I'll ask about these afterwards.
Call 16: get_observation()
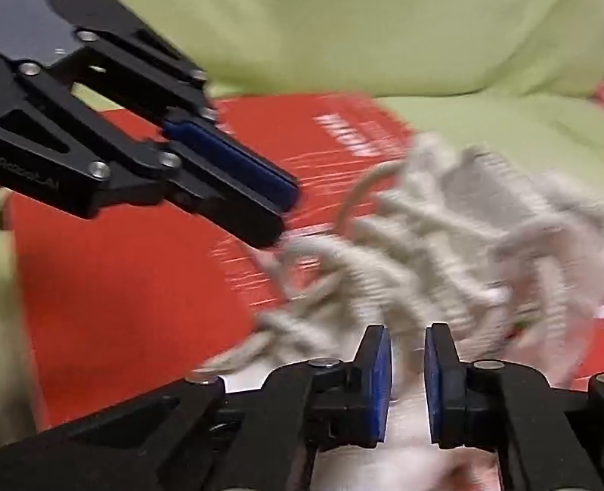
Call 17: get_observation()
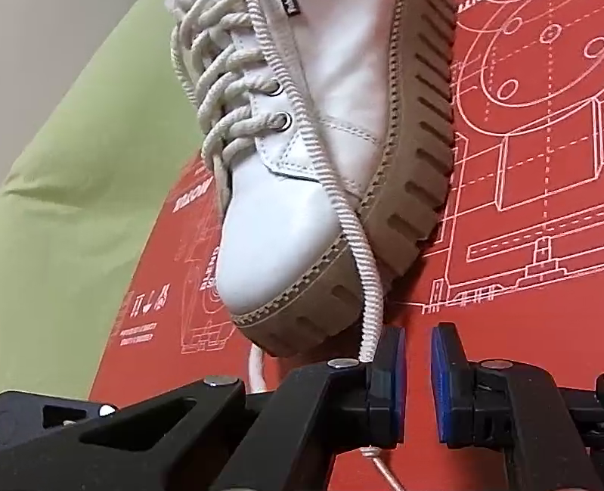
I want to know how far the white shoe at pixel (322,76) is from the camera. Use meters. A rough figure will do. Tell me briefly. Approximately 0.24 m.
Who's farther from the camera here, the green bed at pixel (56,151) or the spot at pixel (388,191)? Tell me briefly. The farther one is the green bed at pixel (56,151).
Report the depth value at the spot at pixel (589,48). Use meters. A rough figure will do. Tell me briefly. 0.20 m from the camera.
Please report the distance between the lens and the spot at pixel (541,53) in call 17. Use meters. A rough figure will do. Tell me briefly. The camera is 0.23 m from the spot at pixel (541,53) in call 17.
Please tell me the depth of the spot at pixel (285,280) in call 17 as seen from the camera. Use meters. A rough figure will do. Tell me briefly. Maybe 0.22 m.
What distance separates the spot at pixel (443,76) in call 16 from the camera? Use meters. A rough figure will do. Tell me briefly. Estimated at 1.37 m.
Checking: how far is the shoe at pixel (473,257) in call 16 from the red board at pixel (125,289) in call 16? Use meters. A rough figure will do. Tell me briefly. Roughly 0.22 m in a straight line.
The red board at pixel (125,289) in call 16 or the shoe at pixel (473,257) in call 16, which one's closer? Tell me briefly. The shoe is the nearer one.
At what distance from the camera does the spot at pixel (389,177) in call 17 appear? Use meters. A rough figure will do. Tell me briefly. 0.22 m.
